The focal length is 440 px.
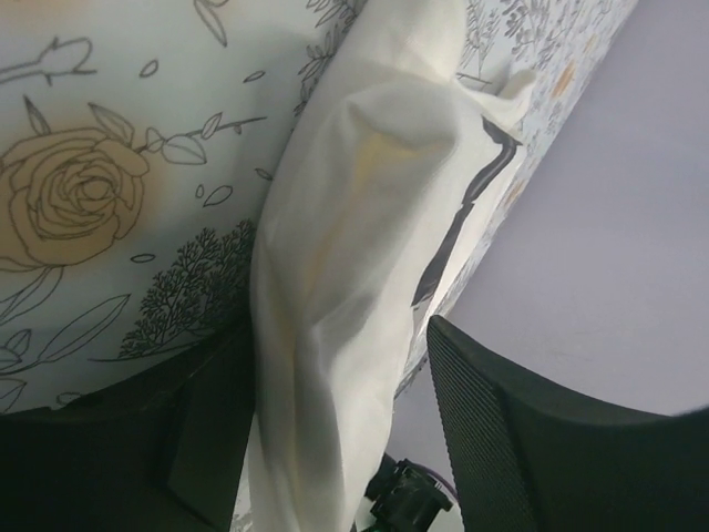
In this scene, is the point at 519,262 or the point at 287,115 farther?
the point at 519,262

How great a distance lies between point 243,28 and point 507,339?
744 millimetres

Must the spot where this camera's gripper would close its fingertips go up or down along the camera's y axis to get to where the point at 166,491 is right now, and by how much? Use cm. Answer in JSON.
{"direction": "down", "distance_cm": 1.9}

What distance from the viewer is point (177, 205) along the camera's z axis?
93mm

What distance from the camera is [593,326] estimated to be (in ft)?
2.219

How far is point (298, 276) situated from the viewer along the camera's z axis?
119 millimetres

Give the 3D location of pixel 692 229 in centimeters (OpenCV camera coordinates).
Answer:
(48.3, -5.6, 59.7)

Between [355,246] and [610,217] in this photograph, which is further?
[610,217]

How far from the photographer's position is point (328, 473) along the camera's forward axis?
0.123 metres

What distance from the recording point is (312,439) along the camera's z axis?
12.2 cm

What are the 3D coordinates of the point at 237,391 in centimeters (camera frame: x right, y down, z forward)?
(-2.9, 3.2, 11.4)

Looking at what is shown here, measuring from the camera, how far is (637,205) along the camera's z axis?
2.038 feet

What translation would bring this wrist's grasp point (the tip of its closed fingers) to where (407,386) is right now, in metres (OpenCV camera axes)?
(0.120, 0.207, 0.693)

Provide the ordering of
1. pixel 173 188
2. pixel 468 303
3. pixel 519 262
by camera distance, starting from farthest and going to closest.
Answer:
pixel 468 303 > pixel 519 262 > pixel 173 188

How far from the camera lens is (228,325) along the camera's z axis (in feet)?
0.420

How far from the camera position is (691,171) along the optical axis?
0.586 m

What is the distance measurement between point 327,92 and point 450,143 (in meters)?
0.036

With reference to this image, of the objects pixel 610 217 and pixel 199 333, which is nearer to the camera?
pixel 199 333

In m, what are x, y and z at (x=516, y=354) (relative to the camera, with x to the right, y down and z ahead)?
(0.293, 0.144, 0.742)

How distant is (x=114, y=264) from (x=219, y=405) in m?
0.038

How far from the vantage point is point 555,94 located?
0.428 meters

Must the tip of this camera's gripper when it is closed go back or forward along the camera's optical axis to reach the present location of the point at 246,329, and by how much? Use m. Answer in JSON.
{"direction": "back", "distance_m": 0.024}

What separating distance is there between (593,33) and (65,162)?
0.486 metres

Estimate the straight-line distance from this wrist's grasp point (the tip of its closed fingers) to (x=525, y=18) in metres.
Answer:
0.186

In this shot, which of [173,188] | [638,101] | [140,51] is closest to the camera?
[140,51]

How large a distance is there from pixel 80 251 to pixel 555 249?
0.712 meters

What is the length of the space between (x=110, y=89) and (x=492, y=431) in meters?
0.087
